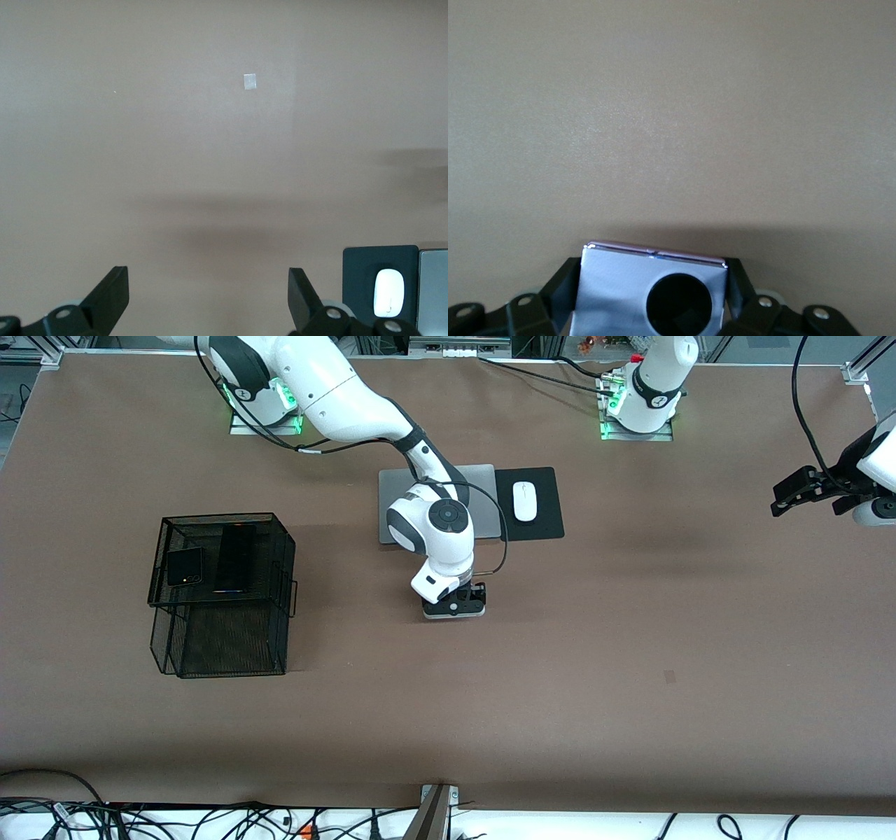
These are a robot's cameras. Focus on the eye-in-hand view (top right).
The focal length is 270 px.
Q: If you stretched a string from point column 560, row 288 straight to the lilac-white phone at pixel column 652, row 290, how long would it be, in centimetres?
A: 4
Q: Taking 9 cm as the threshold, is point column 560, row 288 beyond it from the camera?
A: Yes.
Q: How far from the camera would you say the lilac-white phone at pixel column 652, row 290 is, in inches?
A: 5
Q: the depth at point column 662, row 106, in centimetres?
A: 16
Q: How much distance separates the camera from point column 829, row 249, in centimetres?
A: 15
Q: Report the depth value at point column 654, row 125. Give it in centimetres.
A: 16
